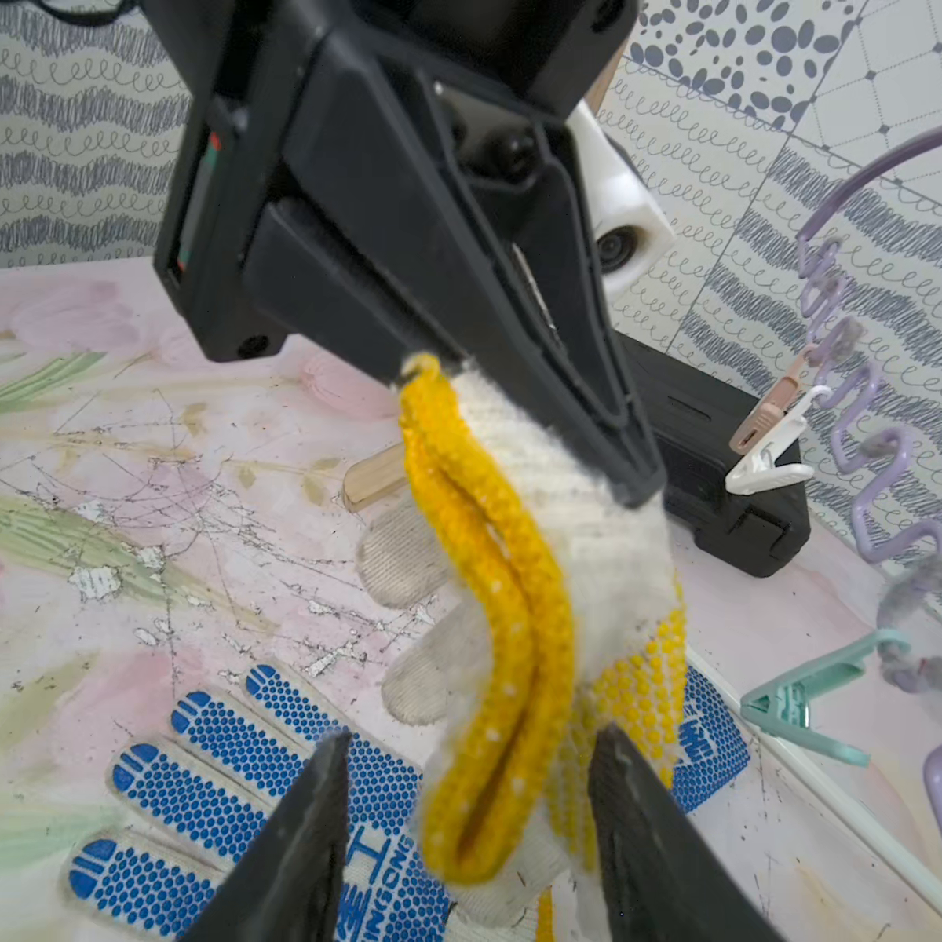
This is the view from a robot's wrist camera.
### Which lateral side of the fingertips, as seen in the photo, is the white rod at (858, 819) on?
right

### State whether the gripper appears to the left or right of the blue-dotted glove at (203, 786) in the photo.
right

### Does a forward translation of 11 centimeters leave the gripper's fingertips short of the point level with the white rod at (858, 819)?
yes

